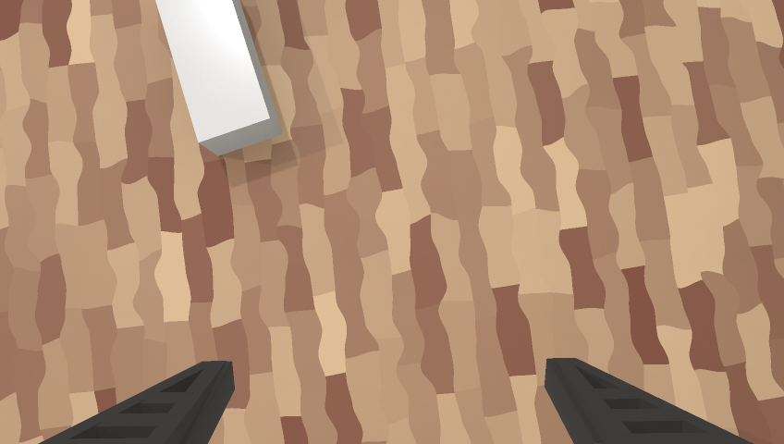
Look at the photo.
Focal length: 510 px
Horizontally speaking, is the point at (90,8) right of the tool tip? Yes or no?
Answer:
No
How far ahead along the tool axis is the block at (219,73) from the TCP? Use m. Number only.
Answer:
0.127
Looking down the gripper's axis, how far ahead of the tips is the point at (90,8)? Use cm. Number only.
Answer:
16.5
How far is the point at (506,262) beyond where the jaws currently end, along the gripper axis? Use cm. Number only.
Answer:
11.4
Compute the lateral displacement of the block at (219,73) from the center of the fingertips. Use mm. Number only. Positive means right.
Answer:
-69
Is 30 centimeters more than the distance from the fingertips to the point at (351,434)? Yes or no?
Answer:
Yes
